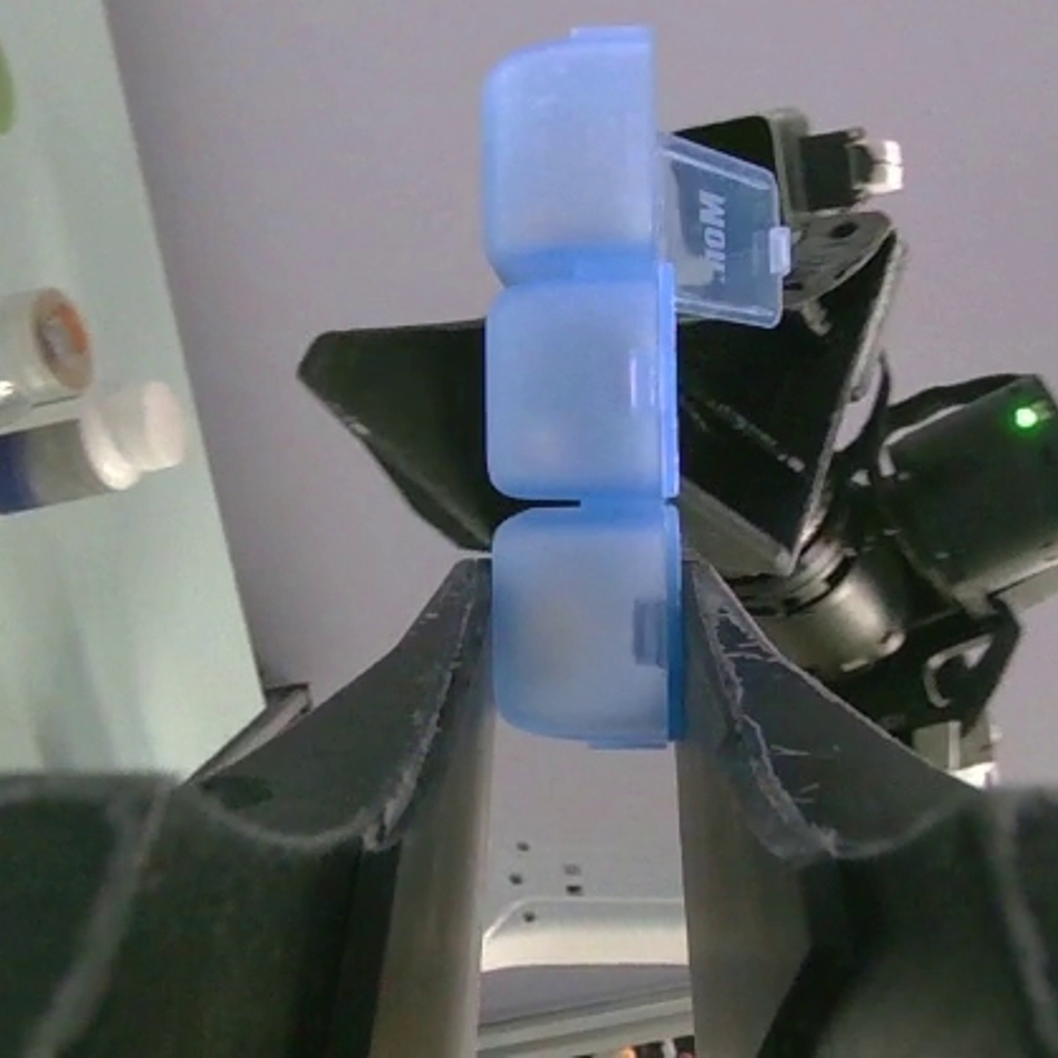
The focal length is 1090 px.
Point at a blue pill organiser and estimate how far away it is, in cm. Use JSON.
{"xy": [640, 236], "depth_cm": 12.3}
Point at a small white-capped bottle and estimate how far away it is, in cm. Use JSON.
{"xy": [82, 458], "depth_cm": 45.6}
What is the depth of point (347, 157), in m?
0.80
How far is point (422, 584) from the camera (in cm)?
83.0
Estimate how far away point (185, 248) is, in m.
0.81
